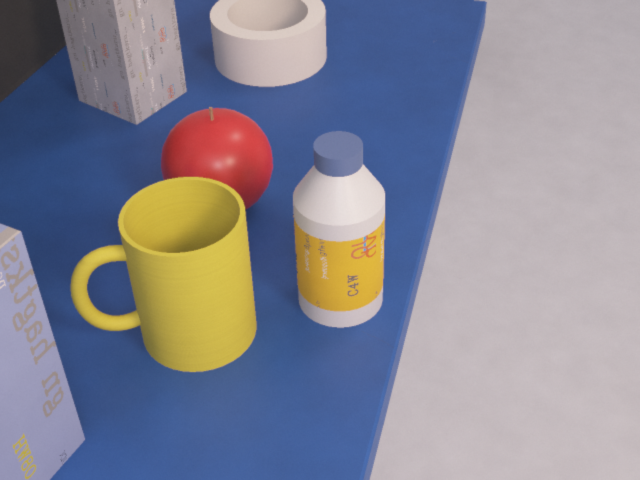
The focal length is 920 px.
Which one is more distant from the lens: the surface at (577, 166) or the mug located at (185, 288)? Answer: the surface at (577, 166)
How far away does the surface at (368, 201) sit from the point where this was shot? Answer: 0.566 m
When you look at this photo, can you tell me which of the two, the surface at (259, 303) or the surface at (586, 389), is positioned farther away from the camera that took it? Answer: the surface at (586, 389)
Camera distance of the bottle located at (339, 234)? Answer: 0.566 m
